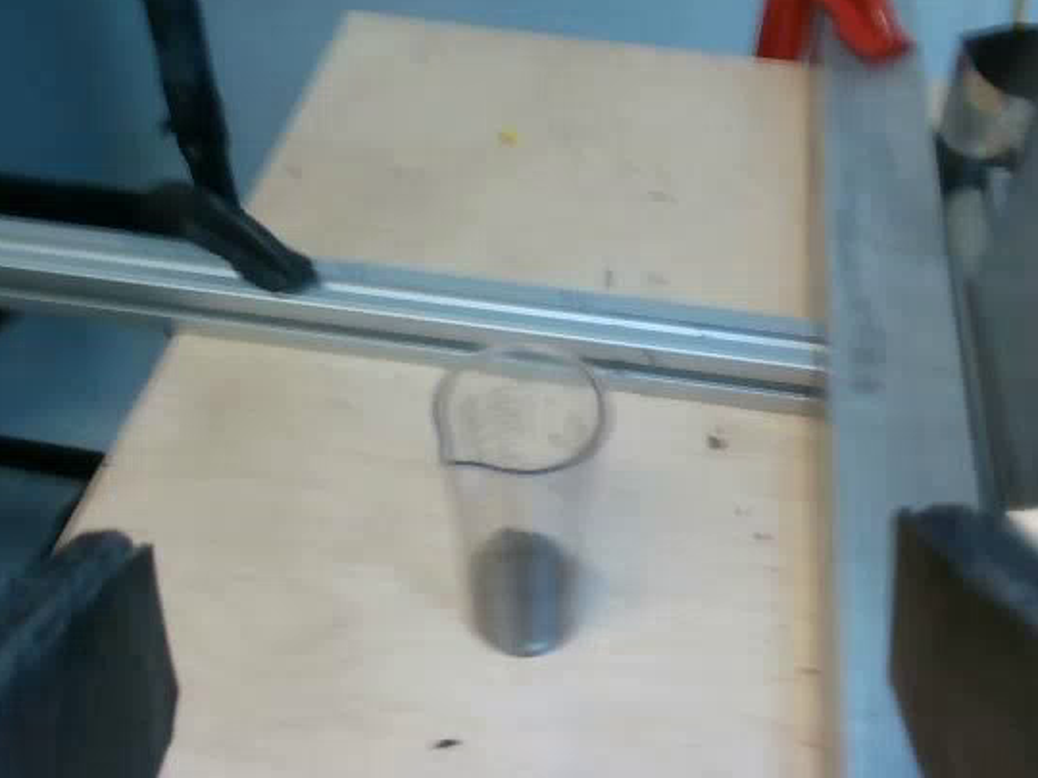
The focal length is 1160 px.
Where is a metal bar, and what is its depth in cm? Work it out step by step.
Location: (650, 346)
Opposite edges: (358, 349), (369, 266)
Size in pixels = √((369 - 358)² + (349 - 266)²) = 84 px
Real size ≈ 3.7 cm
Depth = focal length × real size / size in pixels = 1160 × 3.7 / 84 = 51.1 cm
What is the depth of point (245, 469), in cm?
47.1
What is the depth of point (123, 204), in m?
0.58
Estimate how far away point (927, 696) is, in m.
0.11
